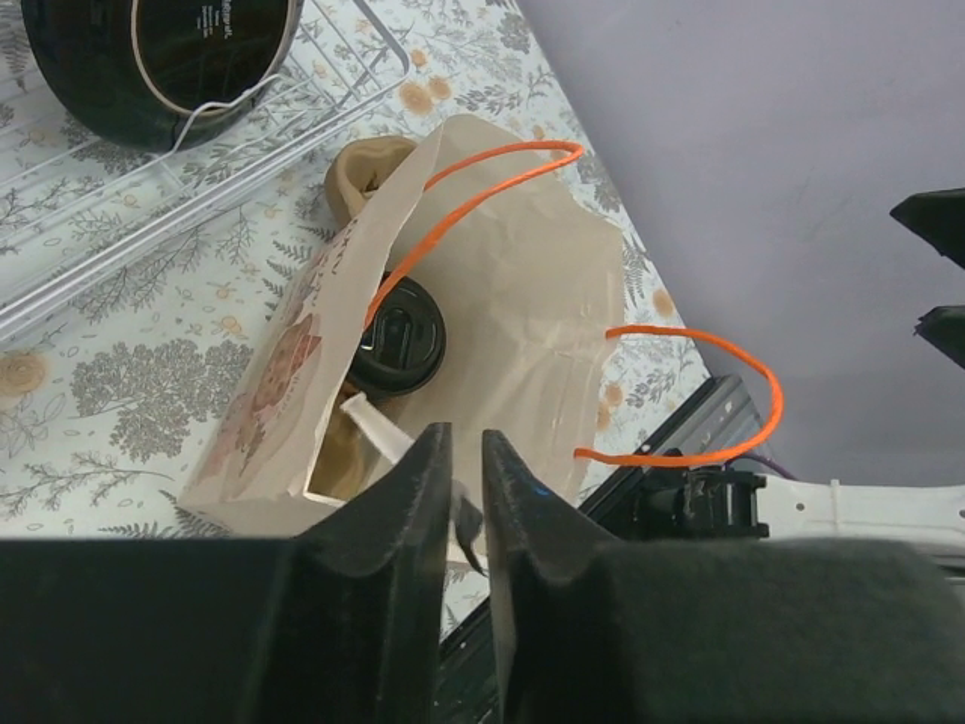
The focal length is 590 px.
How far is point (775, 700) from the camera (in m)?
0.028
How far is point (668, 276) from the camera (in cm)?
84.7
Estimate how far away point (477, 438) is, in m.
0.378
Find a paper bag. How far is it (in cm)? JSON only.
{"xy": [520, 294], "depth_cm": 38.7}
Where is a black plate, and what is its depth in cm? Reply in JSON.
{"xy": [151, 61], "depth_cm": 37.2}
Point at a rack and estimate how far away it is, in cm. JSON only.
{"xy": [166, 204], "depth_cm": 46.7}
